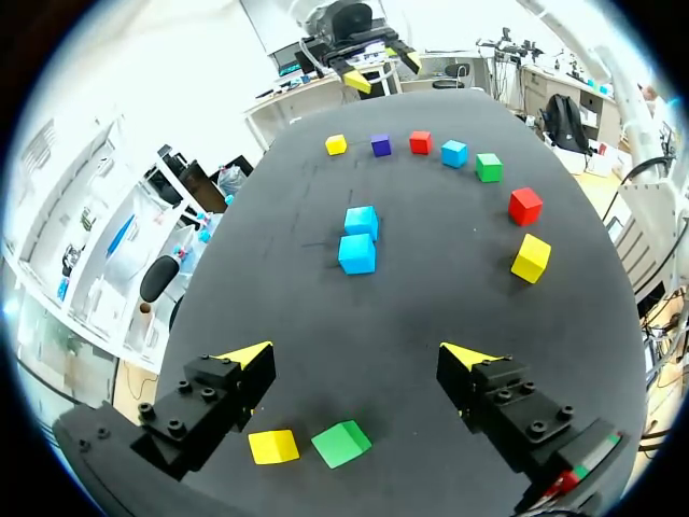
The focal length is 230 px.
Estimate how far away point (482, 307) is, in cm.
17.9
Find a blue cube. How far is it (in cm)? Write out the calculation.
Pixel: (357, 250)
Opposite edges: (356, 235), (356, 274)
Size in the image = 274 - 235 = 39 px
True size ≈ 4.0 cm
Depth = focal length × true size / size in the image = 230 × 4.0 / 39 = 23.6 cm
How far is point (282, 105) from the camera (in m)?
2.602
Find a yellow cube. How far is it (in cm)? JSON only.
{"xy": [530, 264], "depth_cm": 16.1}
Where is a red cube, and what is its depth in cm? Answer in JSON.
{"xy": [524, 204], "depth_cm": 19.0}
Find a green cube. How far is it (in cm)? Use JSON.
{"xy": [342, 442], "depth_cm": 12.5}
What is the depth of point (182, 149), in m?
1.522
